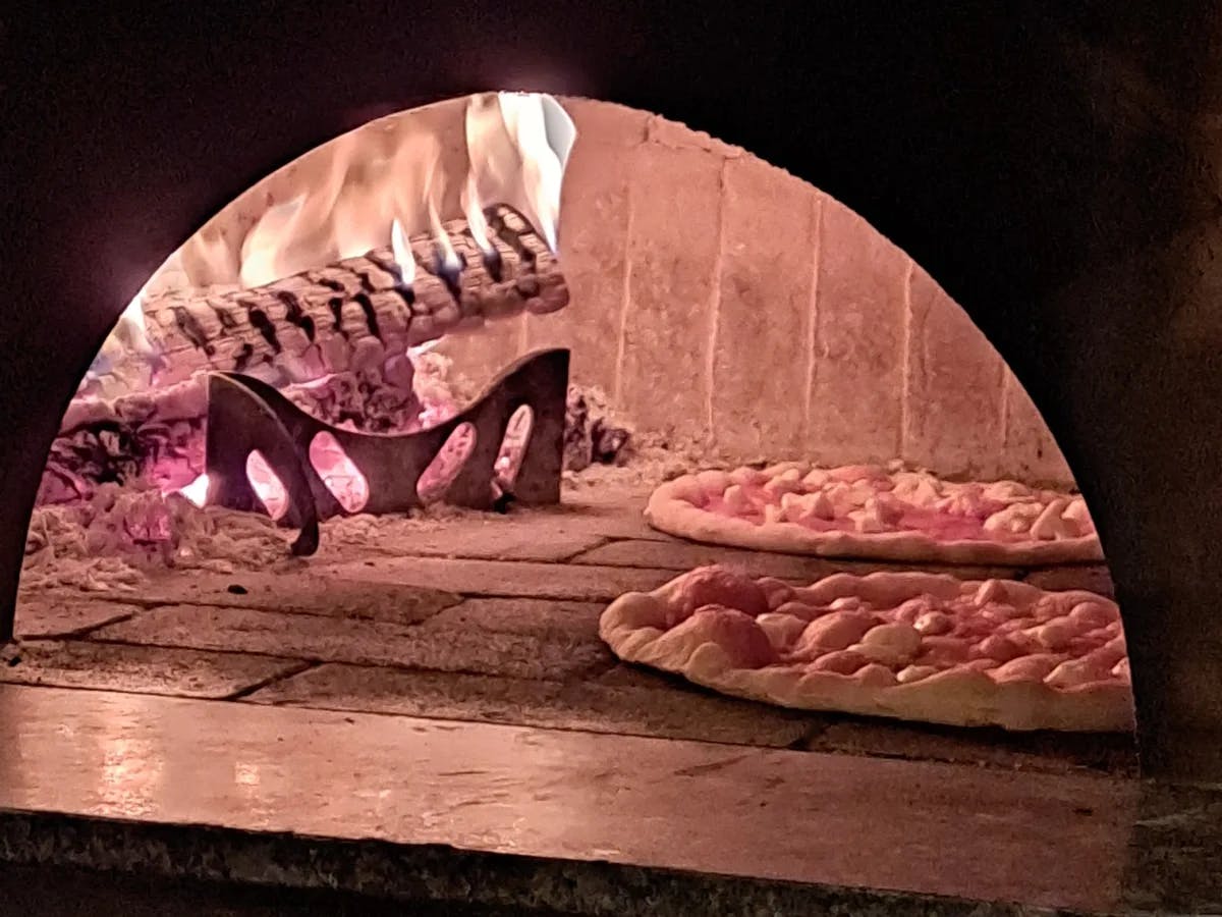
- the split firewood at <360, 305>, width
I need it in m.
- 0.08 m
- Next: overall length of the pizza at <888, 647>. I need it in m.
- 0.29 m
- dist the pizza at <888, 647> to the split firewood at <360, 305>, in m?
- 0.70 m
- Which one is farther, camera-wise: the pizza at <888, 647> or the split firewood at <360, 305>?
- The split firewood
